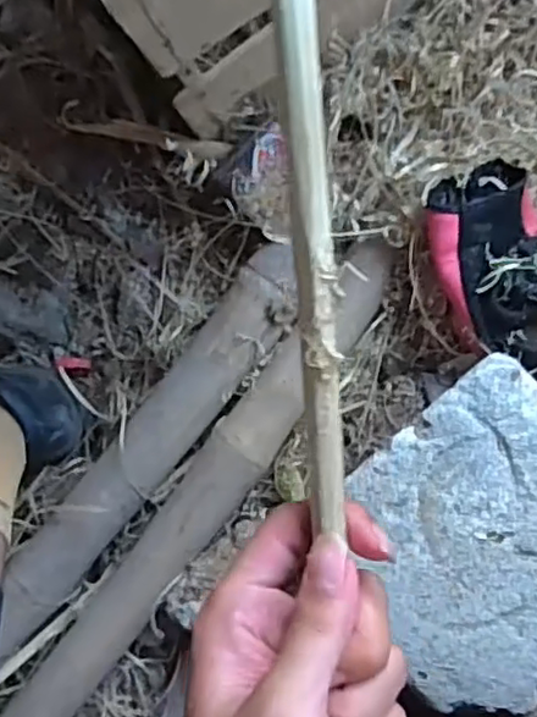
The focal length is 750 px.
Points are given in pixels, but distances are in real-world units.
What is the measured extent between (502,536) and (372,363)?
17.6 cm

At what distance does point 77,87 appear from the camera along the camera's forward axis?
67.7cm

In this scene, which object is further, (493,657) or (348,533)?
(493,657)

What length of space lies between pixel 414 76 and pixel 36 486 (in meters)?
0.442

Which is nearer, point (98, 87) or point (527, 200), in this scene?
point (527, 200)

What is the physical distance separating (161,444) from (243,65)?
0.288 meters

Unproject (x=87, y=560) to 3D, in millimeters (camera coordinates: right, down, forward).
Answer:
(-144, 165, 601)

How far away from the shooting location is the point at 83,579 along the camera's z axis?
1.986 feet

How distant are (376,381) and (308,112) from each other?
0.374m

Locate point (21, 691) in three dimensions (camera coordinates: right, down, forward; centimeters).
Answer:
(-20.1, 27.5, 60.1)

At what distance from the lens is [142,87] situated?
2.137 ft

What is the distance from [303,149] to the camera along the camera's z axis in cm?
23.7

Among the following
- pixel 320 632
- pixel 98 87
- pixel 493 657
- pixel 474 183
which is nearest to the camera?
pixel 320 632

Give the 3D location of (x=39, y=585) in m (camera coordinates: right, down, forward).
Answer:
(-0.181, 0.184, 0.595)

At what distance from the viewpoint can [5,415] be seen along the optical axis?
600 mm

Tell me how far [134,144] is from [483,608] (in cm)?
45.5

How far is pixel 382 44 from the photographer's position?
57.4cm

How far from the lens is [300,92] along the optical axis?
9.33 inches

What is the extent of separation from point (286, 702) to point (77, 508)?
0.400 meters

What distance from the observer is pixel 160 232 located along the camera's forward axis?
0.664 m

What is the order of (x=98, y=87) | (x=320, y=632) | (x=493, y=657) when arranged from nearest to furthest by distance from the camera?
(x=320, y=632)
(x=493, y=657)
(x=98, y=87)

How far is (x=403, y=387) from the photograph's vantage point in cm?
59.0
